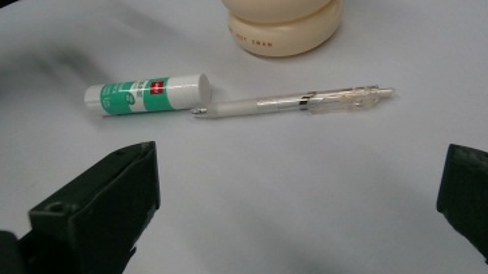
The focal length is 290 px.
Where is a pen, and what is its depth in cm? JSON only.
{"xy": [351, 98], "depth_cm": 20.0}
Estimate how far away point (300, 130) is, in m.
0.197
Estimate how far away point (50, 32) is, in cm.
36.2
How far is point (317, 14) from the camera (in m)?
0.223
